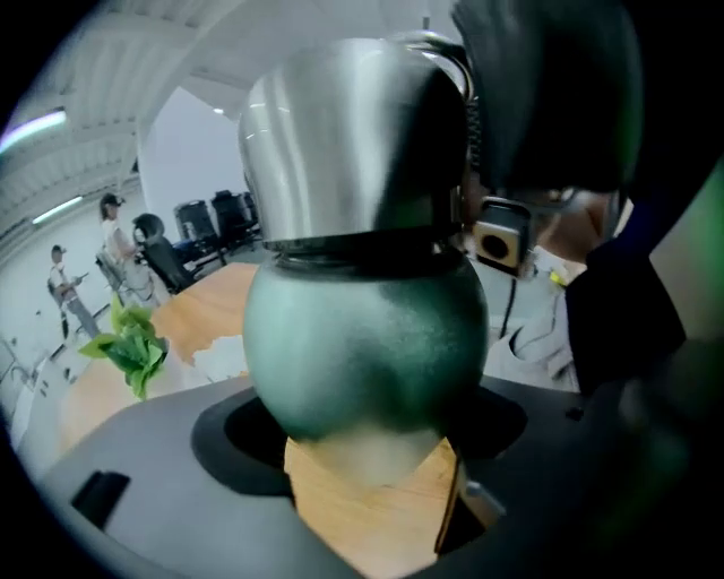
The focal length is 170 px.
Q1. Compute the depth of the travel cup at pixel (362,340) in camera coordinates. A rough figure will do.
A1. About 5 centimeters.

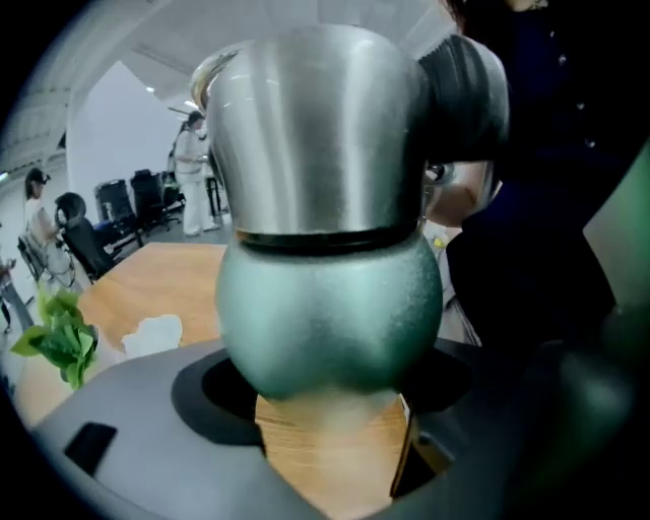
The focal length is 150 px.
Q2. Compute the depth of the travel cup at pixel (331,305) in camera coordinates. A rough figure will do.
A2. About 5 centimeters.

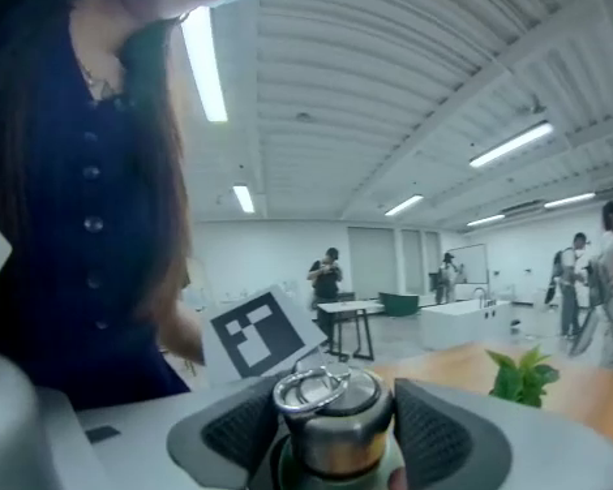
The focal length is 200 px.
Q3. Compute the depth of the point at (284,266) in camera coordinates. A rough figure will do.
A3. About 495 centimeters.

